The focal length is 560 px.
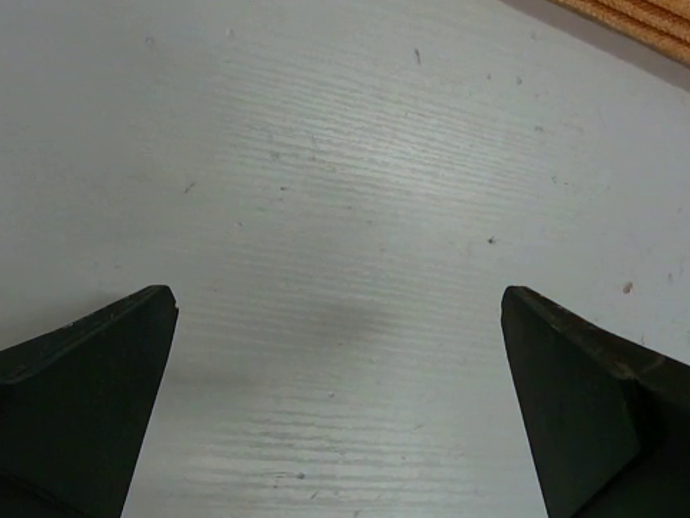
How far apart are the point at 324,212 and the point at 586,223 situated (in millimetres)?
110

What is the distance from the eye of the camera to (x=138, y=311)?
0.412 feet

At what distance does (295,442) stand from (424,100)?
12.5cm

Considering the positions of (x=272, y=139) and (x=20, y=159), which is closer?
(x=20, y=159)

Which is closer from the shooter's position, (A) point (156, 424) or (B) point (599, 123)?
(A) point (156, 424)

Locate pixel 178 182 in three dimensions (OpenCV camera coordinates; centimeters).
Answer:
(-5.1, -2.3, 17.2)

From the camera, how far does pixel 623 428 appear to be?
0.270 ft

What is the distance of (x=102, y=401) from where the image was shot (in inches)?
4.30

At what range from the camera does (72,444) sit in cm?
9.9

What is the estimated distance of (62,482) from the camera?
9.5cm

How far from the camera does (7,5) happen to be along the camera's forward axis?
0.155 metres

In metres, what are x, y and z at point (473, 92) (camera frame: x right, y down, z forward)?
(0.047, -0.061, 0.202)

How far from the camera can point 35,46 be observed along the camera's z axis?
0.158m

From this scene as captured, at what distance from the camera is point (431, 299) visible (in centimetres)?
20.1

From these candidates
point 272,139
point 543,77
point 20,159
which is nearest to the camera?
point 20,159

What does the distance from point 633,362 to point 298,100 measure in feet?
0.429

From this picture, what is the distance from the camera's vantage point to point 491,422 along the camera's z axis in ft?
0.692

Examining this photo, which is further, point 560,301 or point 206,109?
point 560,301

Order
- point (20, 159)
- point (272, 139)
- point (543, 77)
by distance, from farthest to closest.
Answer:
point (543, 77) > point (272, 139) > point (20, 159)

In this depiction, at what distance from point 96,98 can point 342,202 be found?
0.266 ft

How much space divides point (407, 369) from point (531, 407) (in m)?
0.077

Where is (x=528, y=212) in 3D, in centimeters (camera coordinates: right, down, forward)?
(7.1, -1.8, 21.2)

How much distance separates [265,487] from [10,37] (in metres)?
0.154
